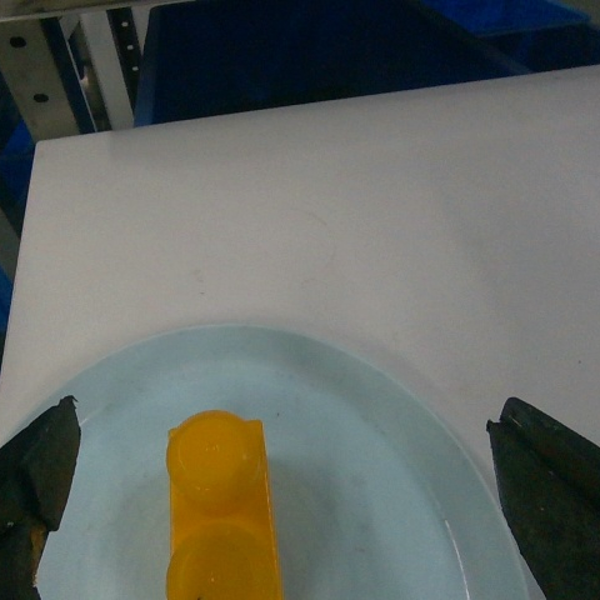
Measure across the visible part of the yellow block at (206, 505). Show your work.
True span ≈ 2.9 cm
Edges: (170, 505), (271, 505)
Span in the image = 271 − 170 = 101 px
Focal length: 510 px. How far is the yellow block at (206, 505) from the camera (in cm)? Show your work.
Depth = focal length × true span ÷ span in the image = 510 × 2.9 ÷ 101 = 14.6 cm
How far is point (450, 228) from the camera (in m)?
0.268
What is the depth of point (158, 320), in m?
0.242
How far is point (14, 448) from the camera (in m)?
0.083
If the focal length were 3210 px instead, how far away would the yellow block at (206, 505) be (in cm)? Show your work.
Depth = focal length × true span ÷ span in the image = 3210 × 2.9 ÷ 101 = 92.2 cm
